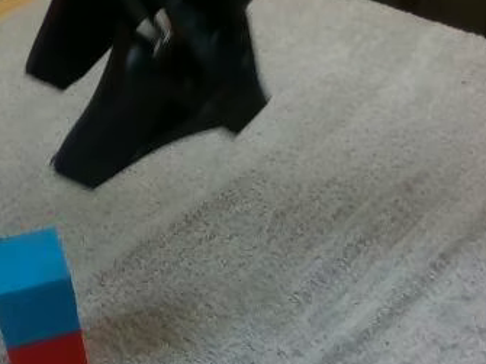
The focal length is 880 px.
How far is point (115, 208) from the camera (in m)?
0.587
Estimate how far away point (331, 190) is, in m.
0.589
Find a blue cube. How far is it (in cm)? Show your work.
Location: (29, 284)
Edges: (17, 236), (43, 338)
Span in the image = √((43 - 17)² + (338 - 236)²) = 105 px
True span ≈ 5.4 cm
Distance = focal length × true span / span in the image = 880 × 5.4 / 105 = 45.3 cm
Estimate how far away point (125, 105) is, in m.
0.333
